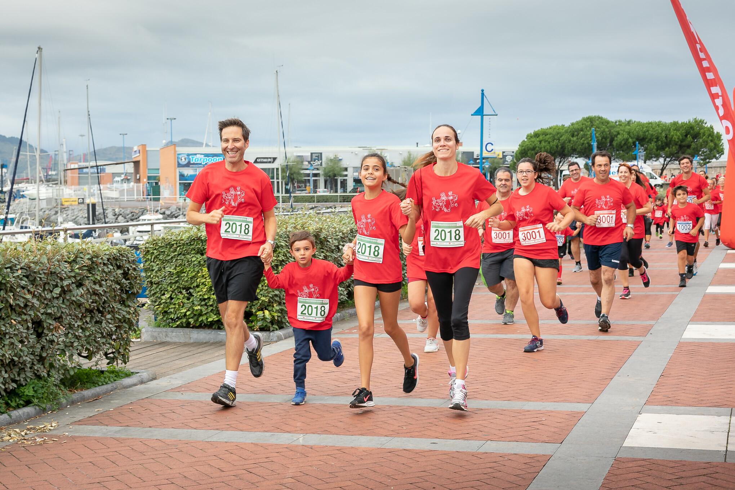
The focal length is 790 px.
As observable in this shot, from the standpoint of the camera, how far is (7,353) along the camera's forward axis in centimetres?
589

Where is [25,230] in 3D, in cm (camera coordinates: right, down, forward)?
(-344, -15, 797)

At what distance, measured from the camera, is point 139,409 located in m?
6.49

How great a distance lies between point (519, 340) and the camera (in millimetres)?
9289

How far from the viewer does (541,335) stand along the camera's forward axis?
951 centimetres

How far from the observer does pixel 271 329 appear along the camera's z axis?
970 cm

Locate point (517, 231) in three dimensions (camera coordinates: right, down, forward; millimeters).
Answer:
(1655, -145, 8758)

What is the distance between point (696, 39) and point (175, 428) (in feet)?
14.6

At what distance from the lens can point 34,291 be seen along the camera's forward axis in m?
6.22

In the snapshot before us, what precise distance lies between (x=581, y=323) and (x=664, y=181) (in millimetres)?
43507

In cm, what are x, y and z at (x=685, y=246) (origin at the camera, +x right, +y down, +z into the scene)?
(584, 4, 1455)

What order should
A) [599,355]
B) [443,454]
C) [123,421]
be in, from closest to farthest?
[443,454], [123,421], [599,355]

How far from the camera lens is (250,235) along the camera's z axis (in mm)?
6426

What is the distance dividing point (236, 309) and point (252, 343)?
60 centimetres

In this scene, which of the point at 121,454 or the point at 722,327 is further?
the point at 722,327

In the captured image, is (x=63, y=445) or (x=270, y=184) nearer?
(x=63, y=445)

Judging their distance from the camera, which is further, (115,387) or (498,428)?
(115,387)

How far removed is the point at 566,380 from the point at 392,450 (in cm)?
250

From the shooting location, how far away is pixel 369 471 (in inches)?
187

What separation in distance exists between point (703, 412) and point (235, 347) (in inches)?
143

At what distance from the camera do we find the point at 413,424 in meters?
5.77

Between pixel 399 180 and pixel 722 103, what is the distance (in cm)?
597

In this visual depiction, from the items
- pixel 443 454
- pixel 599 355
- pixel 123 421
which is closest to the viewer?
pixel 443 454
